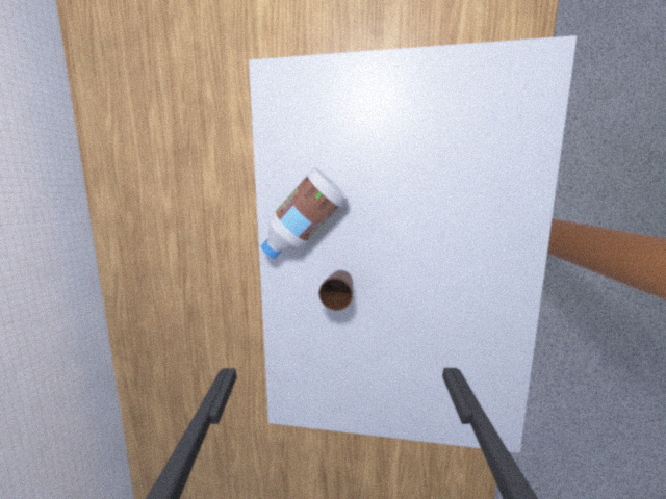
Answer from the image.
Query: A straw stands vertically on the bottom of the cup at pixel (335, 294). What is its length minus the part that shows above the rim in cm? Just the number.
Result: 6
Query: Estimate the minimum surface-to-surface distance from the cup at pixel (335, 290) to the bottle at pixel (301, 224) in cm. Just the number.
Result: 6
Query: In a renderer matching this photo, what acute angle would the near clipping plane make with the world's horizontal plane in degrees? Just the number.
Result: 14
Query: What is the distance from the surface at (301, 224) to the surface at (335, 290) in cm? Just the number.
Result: 13
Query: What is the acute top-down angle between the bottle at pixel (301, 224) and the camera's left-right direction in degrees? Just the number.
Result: 46
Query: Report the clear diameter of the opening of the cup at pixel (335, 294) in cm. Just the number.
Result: 5
